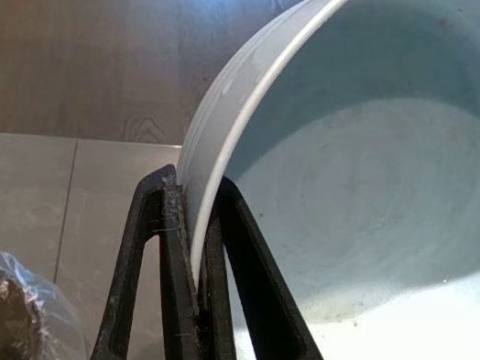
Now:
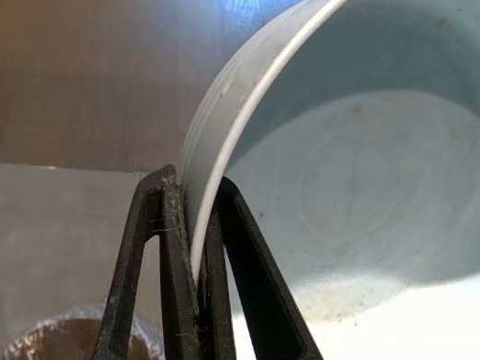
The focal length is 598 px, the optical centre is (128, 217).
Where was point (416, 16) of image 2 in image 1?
moved
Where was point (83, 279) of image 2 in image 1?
[6, 244]
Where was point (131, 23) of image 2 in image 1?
out of view
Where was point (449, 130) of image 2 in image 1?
moved
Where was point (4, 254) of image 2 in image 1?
out of view
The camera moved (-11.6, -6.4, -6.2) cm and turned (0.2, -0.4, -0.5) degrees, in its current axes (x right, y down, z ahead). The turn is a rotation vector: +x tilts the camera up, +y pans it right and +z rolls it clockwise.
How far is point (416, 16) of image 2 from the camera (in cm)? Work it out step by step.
Same point in image 1: it moved, so can't triangulate
Depth ~ 17.2 cm
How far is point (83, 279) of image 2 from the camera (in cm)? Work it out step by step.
Same point in image 1: (6, 244)
Lens distortion: small
Corrected for the turn = (6, 244) rotated by (-0.2, 0.4, 0.5) degrees = (10, 245)
Disparity in x = 10 - 83 = -73 px
Pixels from centre = 10 - 128 = -118 px
Depth = (focal length * move right - pixels from centre * move ahead) / disparity = (598 * (-11.6) - (-118) * (-6.2)) / (-73) = (-6936.8 - 731.6) / (-73) = -7668.4 / (-73) = 105.0 cm
